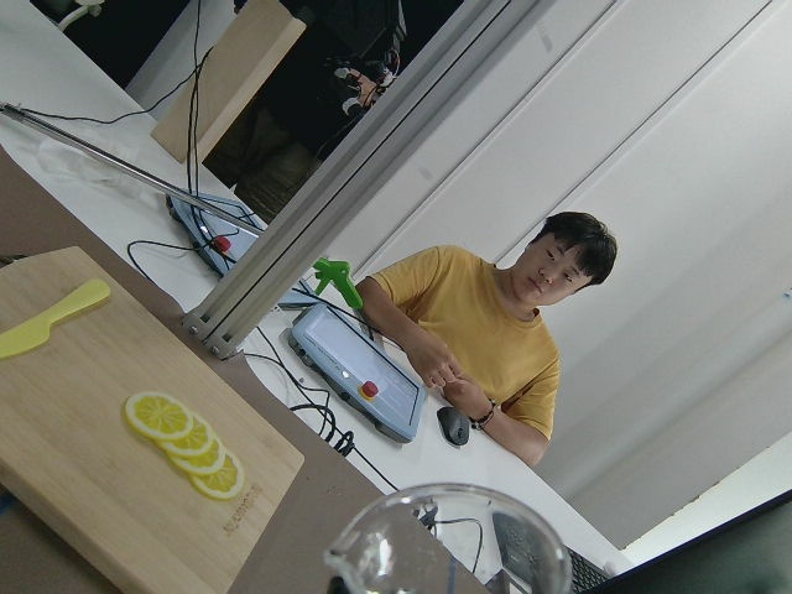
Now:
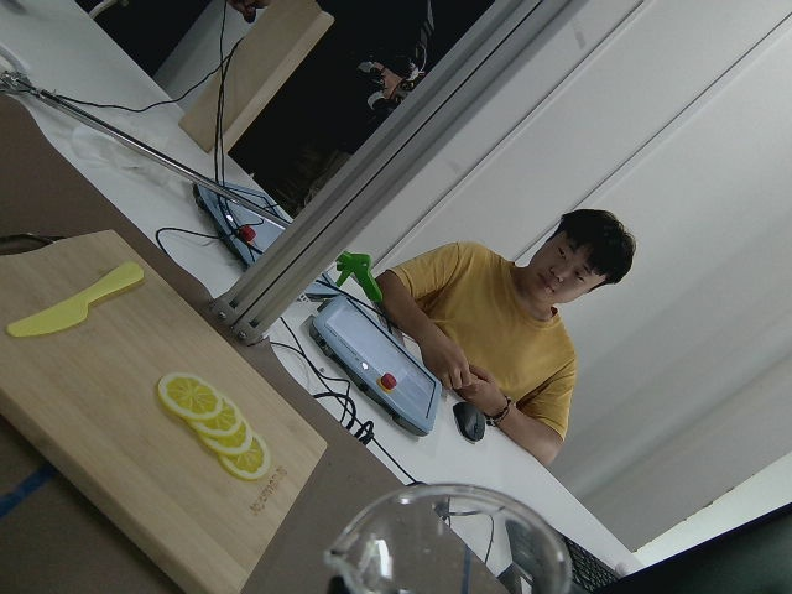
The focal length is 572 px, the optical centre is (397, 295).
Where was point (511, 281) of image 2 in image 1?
[494, 283]
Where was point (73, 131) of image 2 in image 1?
[39, 145]
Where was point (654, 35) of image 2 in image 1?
[627, 34]
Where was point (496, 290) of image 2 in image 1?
[478, 292]
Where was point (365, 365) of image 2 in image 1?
[346, 374]
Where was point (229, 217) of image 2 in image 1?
[203, 228]
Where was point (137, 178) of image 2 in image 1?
[108, 191]
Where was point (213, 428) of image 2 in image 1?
[183, 448]
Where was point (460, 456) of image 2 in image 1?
[445, 461]
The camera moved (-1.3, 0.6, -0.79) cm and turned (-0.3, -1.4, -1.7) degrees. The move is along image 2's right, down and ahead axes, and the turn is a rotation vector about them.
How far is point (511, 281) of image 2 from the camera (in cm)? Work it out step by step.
In image 1: (494, 283)
Lens distortion: small
Without the rotation = (494, 283) rotated by (0.3, 1.4, 1.7) degrees = (509, 283)
Shift in x = 509 − 511 = -2 px, too small to triangulate
Depth ≈ 153.6 cm
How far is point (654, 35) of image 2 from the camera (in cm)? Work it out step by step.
In image 1: (627, 34)
Lens distortion: small
Without the rotation = (627, 34) rotated by (0.3, 1.4, 1.7) degrees = (652, 35)
Shift in x = 652 − 654 = -2 px, too small to triangulate
Depth ≈ 219.7 cm
